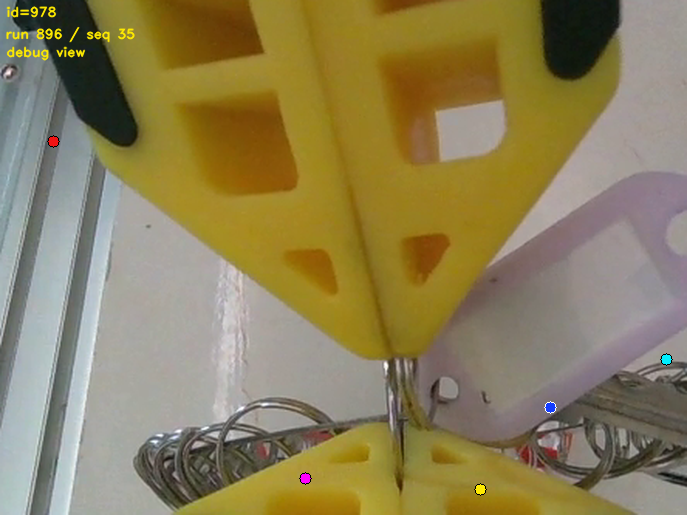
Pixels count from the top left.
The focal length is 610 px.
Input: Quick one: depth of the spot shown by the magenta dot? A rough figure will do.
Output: 7 cm
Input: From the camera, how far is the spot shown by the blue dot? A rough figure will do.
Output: 9 cm
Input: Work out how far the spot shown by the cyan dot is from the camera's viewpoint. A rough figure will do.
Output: 23 cm
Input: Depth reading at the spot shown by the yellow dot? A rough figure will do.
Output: 7 cm
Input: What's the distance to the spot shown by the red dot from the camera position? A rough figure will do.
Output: 33 cm
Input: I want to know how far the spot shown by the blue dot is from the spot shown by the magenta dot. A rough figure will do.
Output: 4 cm
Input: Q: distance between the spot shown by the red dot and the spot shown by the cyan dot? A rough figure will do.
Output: 32 cm
